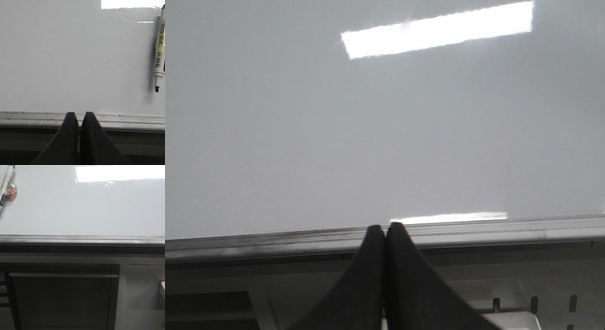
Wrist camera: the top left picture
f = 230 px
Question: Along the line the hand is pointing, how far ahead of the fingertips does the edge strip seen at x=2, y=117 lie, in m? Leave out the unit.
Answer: 0.181

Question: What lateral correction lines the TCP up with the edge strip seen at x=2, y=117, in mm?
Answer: left: 108

